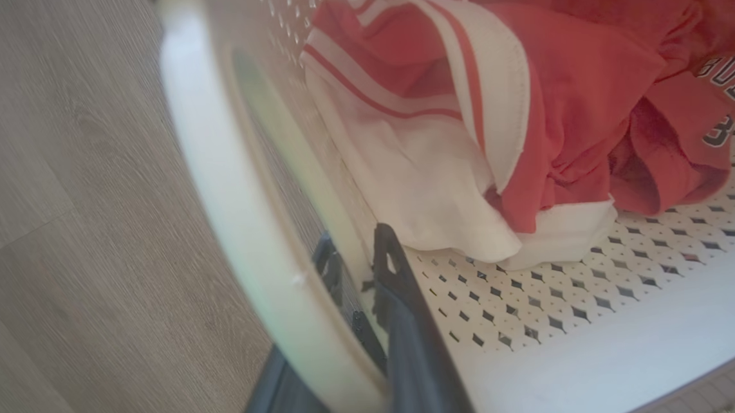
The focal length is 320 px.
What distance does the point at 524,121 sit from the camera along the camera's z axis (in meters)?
0.101

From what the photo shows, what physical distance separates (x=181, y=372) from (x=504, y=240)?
485 millimetres

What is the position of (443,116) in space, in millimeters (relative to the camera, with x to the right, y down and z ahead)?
(33, -39, 133)

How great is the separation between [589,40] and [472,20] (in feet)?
0.216

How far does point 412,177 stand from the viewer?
0.150 metres

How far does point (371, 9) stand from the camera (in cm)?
10.3

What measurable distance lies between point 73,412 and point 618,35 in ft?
2.359

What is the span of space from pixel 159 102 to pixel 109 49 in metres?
0.079

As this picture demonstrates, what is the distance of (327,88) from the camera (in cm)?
13.9

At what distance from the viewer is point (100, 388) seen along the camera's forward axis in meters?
0.434

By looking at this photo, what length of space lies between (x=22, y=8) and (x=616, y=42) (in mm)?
554

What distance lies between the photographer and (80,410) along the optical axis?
0.440m

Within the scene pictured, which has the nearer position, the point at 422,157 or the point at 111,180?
the point at 422,157

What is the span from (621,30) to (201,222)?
0.422 meters

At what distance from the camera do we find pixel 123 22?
0.334m

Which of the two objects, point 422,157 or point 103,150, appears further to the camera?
point 103,150

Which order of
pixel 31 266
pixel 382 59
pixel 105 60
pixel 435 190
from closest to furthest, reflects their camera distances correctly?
pixel 382 59 → pixel 435 190 → pixel 105 60 → pixel 31 266

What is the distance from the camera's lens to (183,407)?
449 millimetres

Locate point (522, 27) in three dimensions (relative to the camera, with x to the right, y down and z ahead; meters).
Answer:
(0.058, -0.068, 0.114)

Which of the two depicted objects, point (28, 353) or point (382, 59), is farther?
point (28, 353)

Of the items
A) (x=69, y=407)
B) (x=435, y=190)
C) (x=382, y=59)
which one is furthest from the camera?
(x=69, y=407)

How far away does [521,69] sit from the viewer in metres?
0.094

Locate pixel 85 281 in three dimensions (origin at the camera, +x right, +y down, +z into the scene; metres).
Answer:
(-0.363, 0.097, 0.397)
